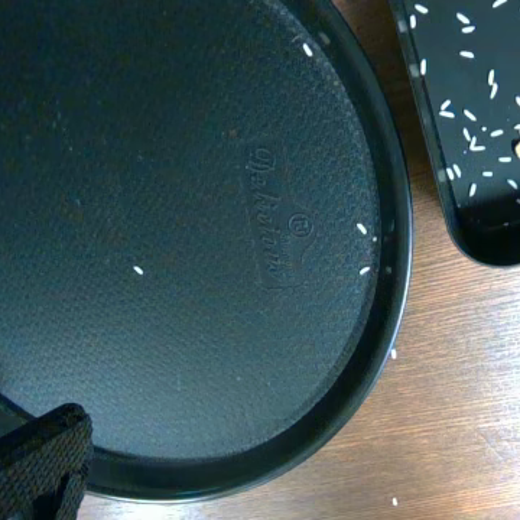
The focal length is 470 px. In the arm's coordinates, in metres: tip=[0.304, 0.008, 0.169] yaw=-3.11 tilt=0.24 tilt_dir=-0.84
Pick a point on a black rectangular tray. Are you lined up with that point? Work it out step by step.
Black rectangular tray: pixel (506, 233)
Going straight down, the gripper lands at: (360, 245)
Error right in the picture ≈ 0.075 m
Error up in the picture ≈ 0.010 m
Picture right, in the arm's axes = (cos(yaw), sin(yaw)) = (cos(-3.11), sin(-3.11)) = (-1.000, -0.032)
Picture up, in the arm's axes = (-sin(yaw), cos(yaw)) = (0.032, -1.000)
Move = error right × picture right + error up × picture up = 0.075 × (-1.000, -0.032) + 0.010 × (0.032, -1.000) = (-0.075, -0.012) m
Goal = tip + move = (0.304, 0.008) + (-0.075, -0.012) = (0.229, -0.004) m
Length of the move = √((-0.075)² + (-0.012)²) = 0.076 m
Lined up (within 0.02 m)? 0.076 ≥ 0.02, so no
